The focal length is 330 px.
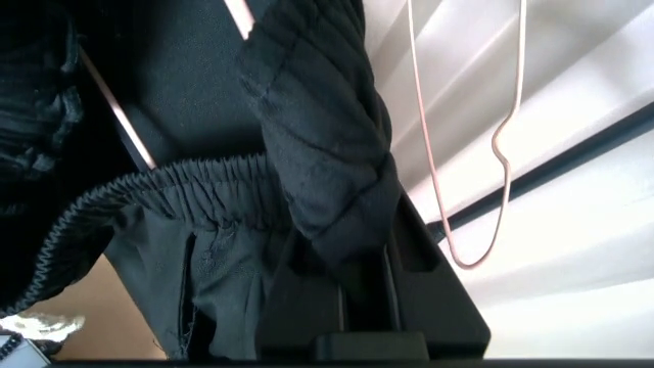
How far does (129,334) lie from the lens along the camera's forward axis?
0.962 metres

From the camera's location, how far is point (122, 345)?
944 millimetres

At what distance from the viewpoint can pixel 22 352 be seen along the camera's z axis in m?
0.677

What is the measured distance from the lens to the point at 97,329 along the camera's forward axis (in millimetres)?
942

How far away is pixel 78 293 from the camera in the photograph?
3.245 feet

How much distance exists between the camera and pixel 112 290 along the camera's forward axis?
0.991 metres
